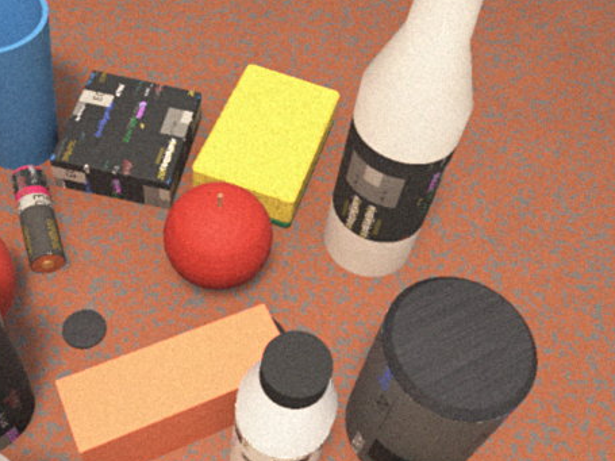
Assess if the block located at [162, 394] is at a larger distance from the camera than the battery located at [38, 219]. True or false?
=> false
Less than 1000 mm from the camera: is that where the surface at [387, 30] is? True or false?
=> true
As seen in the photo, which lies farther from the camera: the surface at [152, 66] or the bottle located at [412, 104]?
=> the surface at [152, 66]
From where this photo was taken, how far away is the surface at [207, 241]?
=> ~421 mm
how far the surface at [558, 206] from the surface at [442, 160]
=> ~181 mm
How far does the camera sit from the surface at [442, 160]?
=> ~400 mm
